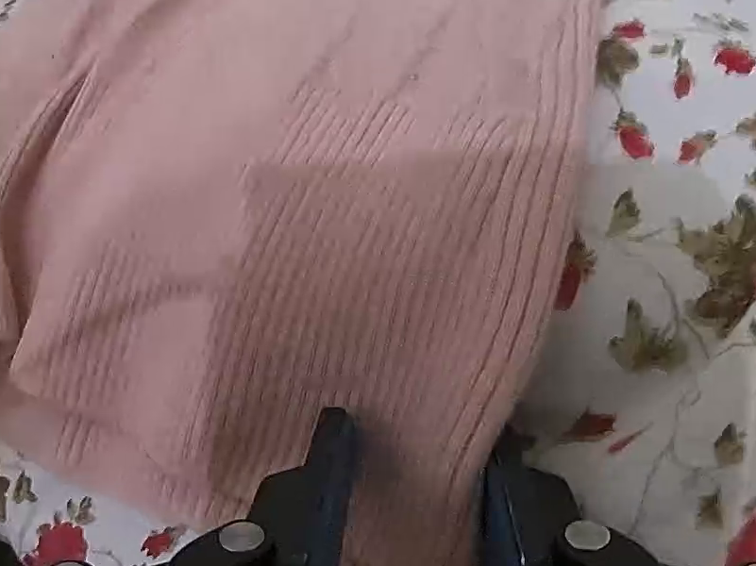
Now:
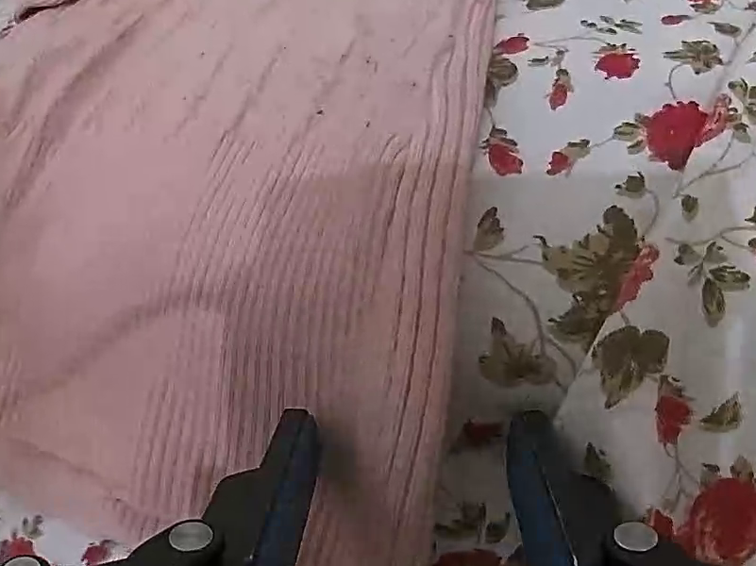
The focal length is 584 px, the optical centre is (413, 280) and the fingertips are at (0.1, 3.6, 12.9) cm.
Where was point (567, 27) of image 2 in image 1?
[681, 19]
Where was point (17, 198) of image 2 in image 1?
[65, 148]
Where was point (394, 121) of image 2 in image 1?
[503, 97]
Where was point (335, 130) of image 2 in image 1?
[433, 100]
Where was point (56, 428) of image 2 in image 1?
[98, 400]
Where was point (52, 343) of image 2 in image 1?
[98, 306]
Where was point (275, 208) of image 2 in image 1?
[370, 174]
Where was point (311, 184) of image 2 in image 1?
[414, 152]
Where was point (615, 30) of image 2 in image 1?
[727, 27]
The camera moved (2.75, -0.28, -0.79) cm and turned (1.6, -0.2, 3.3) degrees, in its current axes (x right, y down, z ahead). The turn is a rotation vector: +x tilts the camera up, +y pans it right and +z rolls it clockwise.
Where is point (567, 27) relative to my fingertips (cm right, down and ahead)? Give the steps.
Match in image 1: (681, 19)
Lens distortion: too large to triangulate
Depth by eye ≈ 14.9 cm
Right of the camera ≈ 4.3 cm
Down from the camera ≈ -7.1 cm
From the fingertips = (right, down, depth) - fingertips = (4.3, -7.1, 14.9) - (0.1, 3.6, 12.9) = (4.2, -10.7, 2.0) cm
If I closed now, would that point be between the fingertips? no
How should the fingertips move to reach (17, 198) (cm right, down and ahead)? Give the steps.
Match in image 1: (65, 148)
Lens distortion: too large to triangulate
Depth by eye ≈ 17.5 cm
Right of the camera ≈ -14.4 cm
Down from the camera ≈ -3.0 cm
From the fingertips = (right, down, depth) - fingertips = (-14.4, -3.0, 17.5) - (0.1, 3.6, 12.9) = (-14.5, -6.6, 4.6) cm
If I closed now, would that point be between the fingertips? no
